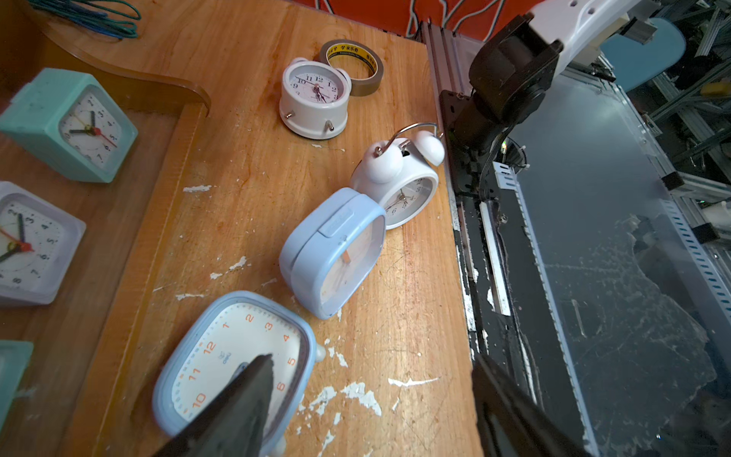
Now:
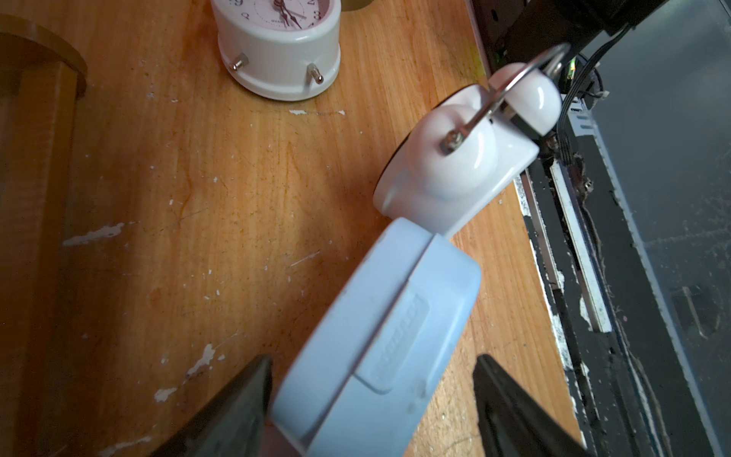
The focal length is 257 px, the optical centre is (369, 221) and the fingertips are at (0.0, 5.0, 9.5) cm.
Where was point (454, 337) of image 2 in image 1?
[364, 225]
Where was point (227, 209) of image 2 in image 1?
[267, 189]
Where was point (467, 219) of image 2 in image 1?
[390, 198]
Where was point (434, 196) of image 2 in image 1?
[371, 181]
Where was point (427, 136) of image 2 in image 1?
[369, 150]
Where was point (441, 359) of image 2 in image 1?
[355, 230]
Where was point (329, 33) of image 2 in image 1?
[341, 106]
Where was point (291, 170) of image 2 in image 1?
[307, 176]
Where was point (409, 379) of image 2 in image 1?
[340, 235]
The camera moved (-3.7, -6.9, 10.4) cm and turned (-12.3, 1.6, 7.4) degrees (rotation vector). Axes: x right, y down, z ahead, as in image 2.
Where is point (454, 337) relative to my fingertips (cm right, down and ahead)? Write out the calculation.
Same point in image 1: (364, 225)
Lens distortion: small
With the camera's turn undone = (364, 225) rotated by (12.3, -1.6, -7.4) degrees = (354, 170)
Disparity in y = 170 - 337 = -167 px
Pixels from centre = 170 - 221 = -51 px
Depth = (focal length · move down - pixels from centre · move ahead) / disparity = (257 · (-6.9) - (-51) · 10.4) / (-167) = (-1773.3 - (-530.4)) / (-167) = -1242.9 / (-167) = 7.4 cm
Right of the camera ≈ 2.5 cm
Down from the camera ≈ 3.2 cm
From the fingertips = (right, down, depth) - fingertips = (2.5, 3.2, 7.4) - (0.0, 5.0, 9.5) = (2.5, -1.8, -2.1) cm
Would closing now pinch that exact spot? no
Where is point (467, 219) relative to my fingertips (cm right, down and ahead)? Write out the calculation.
Same point in image 1: (390, 198)
Lens distortion: small
With the camera's turn undone = (390, 198) rotated by (12.3, -1.6, -7.4) degrees = (377, 138)
Disparity in x = 377 - 467 = -90 px
Pixels from centre = 377 - 369 = 8 px
Depth = (focal length · move right - pixels from centre · move ahead) / disparity = (257 · (-3.7) - 8 · 10.4) / (-90) = (-950.9 - 83.2) / (-90) = -1034.1 / (-90) = 11.5 cm
Right of the camera = (x - centre x) · depth / focal length = (467 - 369) · 11.5 / 257 = 4.4 cm
Down from the camera = (y - centre y) · depth / focal length = (219 - 221) · 11.5 / 257 = -0.1 cm
From the fingertips = (right, down, depth) - fingertips = (4.4, -0.1, 11.5) - (0.0, 5.0, 9.5) = (4.4, -5.1, 2.0) cm
Would closing now pinch that exact spot? no
